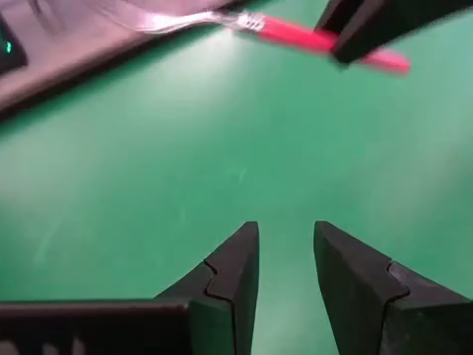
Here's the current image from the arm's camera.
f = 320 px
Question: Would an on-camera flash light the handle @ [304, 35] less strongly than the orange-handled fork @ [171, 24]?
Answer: No

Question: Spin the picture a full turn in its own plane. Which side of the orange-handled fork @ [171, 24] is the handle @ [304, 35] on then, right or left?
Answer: Right

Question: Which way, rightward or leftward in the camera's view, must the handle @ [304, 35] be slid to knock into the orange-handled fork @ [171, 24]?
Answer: Leftward

